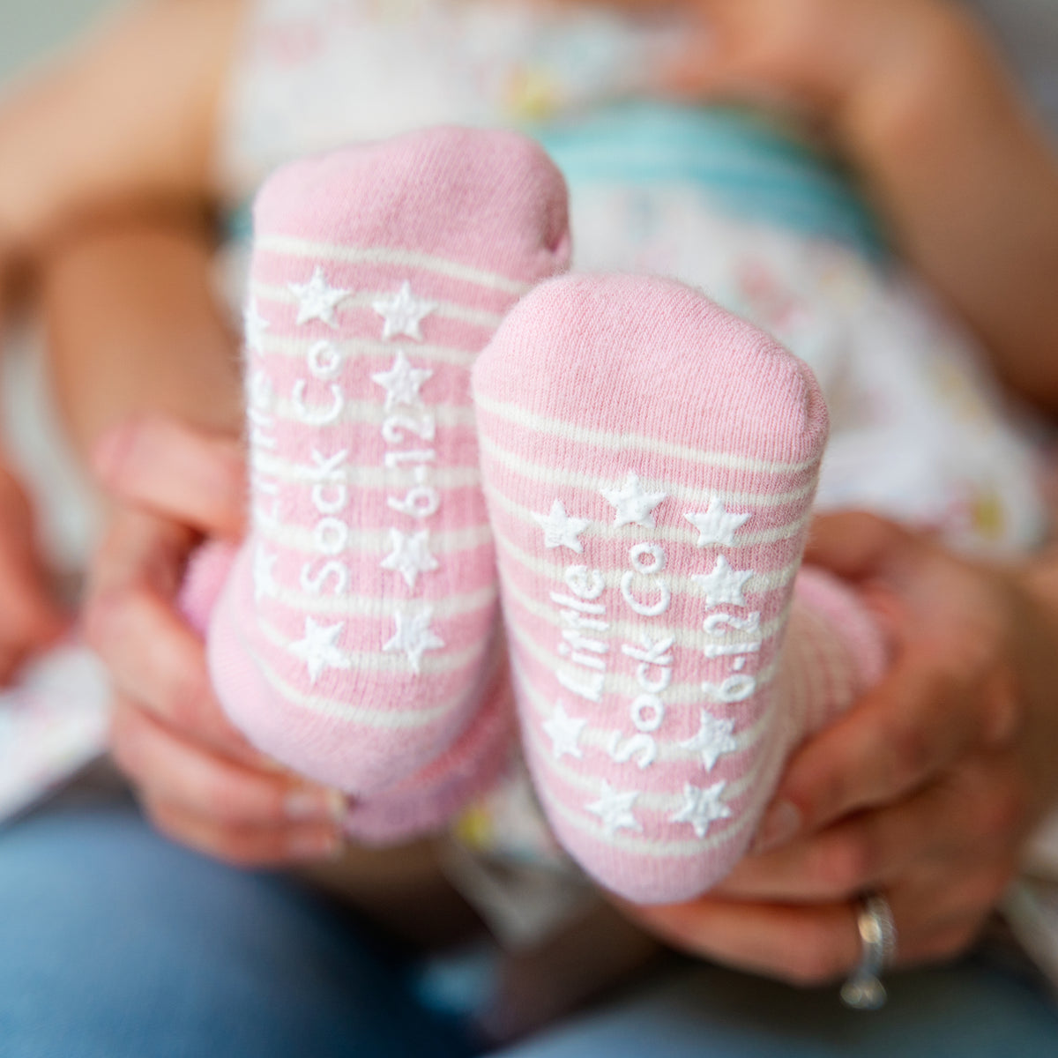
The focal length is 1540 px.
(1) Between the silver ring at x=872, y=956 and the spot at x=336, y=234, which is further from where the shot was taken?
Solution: The silver ring at x=872, y=956.
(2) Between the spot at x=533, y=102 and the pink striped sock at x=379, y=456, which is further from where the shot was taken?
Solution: The spot at x=533, y=102.
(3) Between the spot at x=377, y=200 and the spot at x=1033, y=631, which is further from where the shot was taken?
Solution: The spot at x=1033, y=631.
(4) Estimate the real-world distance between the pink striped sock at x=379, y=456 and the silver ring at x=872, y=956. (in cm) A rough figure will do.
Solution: 13 centimetres.
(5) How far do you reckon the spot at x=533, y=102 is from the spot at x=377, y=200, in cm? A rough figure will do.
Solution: 20 centimetres.
